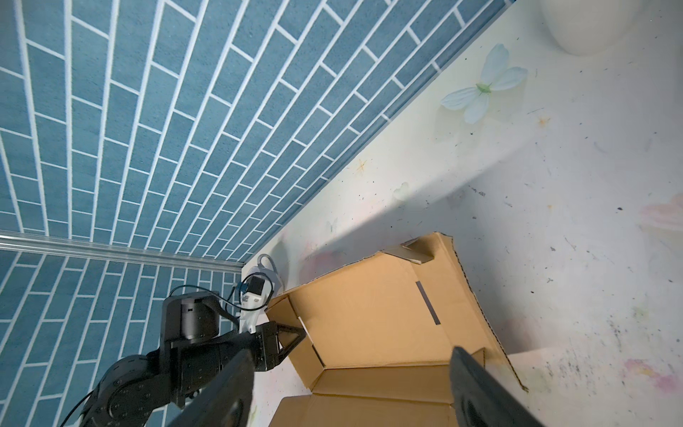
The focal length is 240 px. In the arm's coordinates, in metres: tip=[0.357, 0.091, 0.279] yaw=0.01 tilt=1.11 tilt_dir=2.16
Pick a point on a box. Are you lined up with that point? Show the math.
Box: pixel (387, 313)
Spot straight below the gripper: (527, 339)
Gap right in the picture ≈ -0.130 m
Gap up in the picture ≈ 0.026 m
Picture right, in the arm's axes = (cos(yaw), sin(yaw)) = (cos(0.01), sin(0.01)) = (1.000, 0.010)
Picture up, in the arm's axes = (-sin(yaw), cos(yaw)) = (-0.010, 1.000)
Move = gap right × picture right + gap up × picture up = -0.130 × (1.000, 0.010) + 0.026 × (-0.010, 1.000) = (-0.130, 0.025) m
New position = tip + move = (0.357, 0.091) + (-0.130, 0.025) = (0.227, 0.116) m
Distance to move = √((-0.130)² + 0.025²) = 0.132 m
Lined up (within 0.02 m)? 0.132 ≥ 0.02, so no
